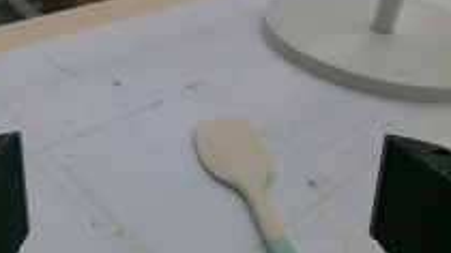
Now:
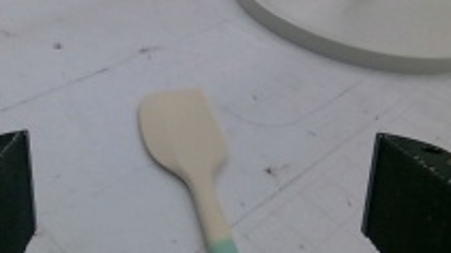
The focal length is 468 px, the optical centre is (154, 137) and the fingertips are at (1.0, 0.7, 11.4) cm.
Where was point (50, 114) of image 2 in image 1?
[118, 139]
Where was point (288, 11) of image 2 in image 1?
[316, 51]
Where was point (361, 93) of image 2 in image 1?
[387, 119]
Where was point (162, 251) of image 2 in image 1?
[226, 247]
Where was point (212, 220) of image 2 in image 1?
[266, 222]
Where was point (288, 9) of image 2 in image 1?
[316, 49]
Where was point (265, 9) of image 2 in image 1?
[295, 49]
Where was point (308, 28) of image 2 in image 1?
[335, 65]
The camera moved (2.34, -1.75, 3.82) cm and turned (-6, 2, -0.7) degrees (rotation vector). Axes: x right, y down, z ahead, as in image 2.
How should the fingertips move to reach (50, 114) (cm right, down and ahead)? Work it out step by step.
Match in image 1: (118, 139)
Lens distortion: small
Without the rotation = (118, 139) rotated by (6, -2, 0.7) degrees = (102, 89)
Parallax in x = 102 − 50 = 52 px
Pixels from centre = 102 − 154 = -52 px
Depth = (focal length × move right − pixels from centre × move ahead) / parallax = (468 × 2.34 − (-52) × 3.82) / 52 = (1095.12 − (-198.64)) / 52 = 1293.76 / 52 = 24.9 cm
Right of the camera = (x − centre x) × depth / focal length = (50 − 154) × 24.9 / 468 = -5.5 cm
Down from the camera = (y − centre y) × depth / focal length = (114 − 137) × 24.9 / 468 = -1.2 cm
Offset = (right, down, depth) − fingertips = (-5.5, -1.2, 24.9) − (1.0, 0.7, 11.4) = (-6.5, -1.9, 13.5) cm
Between the fingers? no
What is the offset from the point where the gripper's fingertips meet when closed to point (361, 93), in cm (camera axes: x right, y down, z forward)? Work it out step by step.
Match in image 1: (387, 119)
Lens distortion: small
Without the rotation = (387, 119) rotated by (6, -2, 0.7) degrees = (369, 73)
Parallax in y = 73 − 93 = -20 px
Pixels from centre = 73 − 137 = -64 px
Depth = (focal length × move down − pixels from centre × move ahead) / parallax = (468 × (-1.75) − (-64) × 3.82) / (-20) = (-819 − (-244.48)) / (-20) = -574.52 / (-20) = 28.7 cm
Right of the camera = (x − centre x) × depth / focal length = (361 − 154) × 28.7 / 468 = 12.7 cm
Down from the camera = (y − centre y) × depth / focal length = (93 − 137) × 28.7 / 468 = -2.7 cm
Offset = (right, down, depth) − fingertips = (12.7, -2.7, 28.7) − (1.0, 0.7, 11.4) = (11.7, -3.4, 17.3) cm
Between the fingers? no
